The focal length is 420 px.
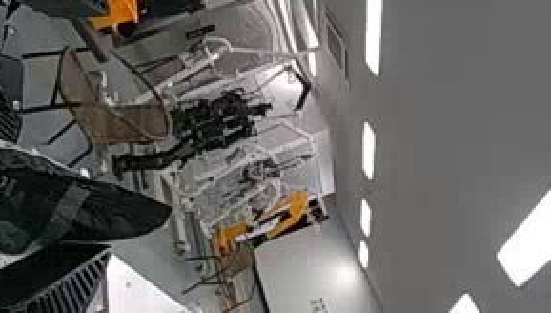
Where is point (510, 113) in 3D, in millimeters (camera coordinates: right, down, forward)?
(1483, -274, 2652)

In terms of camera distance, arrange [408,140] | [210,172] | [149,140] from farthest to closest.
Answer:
1. [210,172]
2. [408,140]
3. [149,140]

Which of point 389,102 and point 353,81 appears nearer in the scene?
point 389,102

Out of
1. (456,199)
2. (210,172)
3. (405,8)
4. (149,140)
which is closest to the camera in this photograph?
(149,140)

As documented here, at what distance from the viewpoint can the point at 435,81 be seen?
3.449 m

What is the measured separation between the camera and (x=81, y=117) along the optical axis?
1.870 m

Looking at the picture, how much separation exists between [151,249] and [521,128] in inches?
115.21

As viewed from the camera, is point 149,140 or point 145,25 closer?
point 149,140

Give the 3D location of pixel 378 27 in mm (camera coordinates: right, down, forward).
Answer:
(1047, -1313, 4175)

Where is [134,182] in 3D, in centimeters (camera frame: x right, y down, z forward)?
(-122.0, 22.2, 355.7)

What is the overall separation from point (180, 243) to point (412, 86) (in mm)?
2820

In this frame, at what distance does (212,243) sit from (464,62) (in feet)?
14.323

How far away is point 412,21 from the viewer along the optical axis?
3.427m

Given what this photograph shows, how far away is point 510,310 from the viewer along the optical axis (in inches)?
144.65

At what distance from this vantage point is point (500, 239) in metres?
3.382

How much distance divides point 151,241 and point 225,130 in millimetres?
1223

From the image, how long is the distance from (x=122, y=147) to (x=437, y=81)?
276.0cm

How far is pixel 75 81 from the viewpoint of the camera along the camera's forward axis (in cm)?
191.5

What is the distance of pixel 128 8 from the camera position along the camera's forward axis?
4.715ft

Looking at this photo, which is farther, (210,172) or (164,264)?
(210,172)

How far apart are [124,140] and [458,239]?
11.294 ft

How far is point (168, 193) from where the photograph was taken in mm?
4539

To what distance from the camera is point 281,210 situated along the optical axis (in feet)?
20.772
